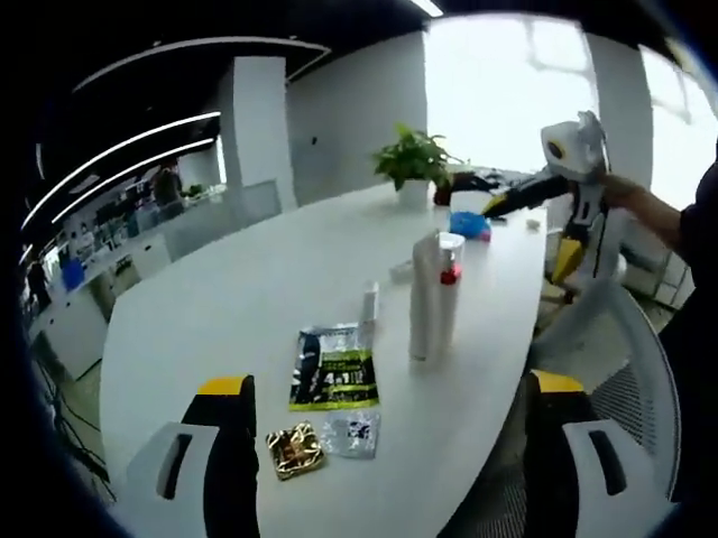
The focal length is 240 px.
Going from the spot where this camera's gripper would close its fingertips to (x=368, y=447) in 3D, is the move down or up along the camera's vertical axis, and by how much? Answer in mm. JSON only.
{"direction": "down", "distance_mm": 134}

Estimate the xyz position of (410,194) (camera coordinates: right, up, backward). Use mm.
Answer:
(115, 352, -986)

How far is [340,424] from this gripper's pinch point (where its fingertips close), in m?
0.168

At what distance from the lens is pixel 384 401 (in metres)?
0.261

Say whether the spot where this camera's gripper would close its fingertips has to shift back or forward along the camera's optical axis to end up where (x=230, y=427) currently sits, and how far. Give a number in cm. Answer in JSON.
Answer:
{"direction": "back", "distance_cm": 6.6}

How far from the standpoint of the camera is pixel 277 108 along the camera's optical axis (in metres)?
2.004

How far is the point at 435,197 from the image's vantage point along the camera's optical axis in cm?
105.5

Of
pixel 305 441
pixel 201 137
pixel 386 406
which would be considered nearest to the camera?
pixel 305 441

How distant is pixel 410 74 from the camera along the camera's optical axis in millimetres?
1720

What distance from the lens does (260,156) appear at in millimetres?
2132

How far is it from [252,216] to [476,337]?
1917mm

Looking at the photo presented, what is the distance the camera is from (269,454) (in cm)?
19.0

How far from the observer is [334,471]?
182 millimetres

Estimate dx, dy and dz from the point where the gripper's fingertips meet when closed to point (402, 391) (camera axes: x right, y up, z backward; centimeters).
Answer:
(2.6, -9.5, -14.9)

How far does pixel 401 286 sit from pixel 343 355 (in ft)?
0.667

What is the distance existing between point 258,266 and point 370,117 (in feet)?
7.687

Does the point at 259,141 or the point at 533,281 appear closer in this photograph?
the point at 533,281

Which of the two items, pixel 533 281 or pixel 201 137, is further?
pixel 201 137

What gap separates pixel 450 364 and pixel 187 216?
4.221ft

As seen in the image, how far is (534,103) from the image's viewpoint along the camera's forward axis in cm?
131.8

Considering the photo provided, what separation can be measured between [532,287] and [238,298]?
0.654 metres

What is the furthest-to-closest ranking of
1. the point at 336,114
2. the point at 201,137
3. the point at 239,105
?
1. the point at 201,137
2. the point at 336,114
3. the point at 239,105

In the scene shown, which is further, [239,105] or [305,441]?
[239,105]

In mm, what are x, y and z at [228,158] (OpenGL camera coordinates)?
(-1796, 1354, -2068)

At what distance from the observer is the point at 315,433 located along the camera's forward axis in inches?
8.73

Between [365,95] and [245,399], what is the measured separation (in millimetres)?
2868

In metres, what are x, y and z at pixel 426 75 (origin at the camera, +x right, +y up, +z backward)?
(0.420, 1.946, -1.674)
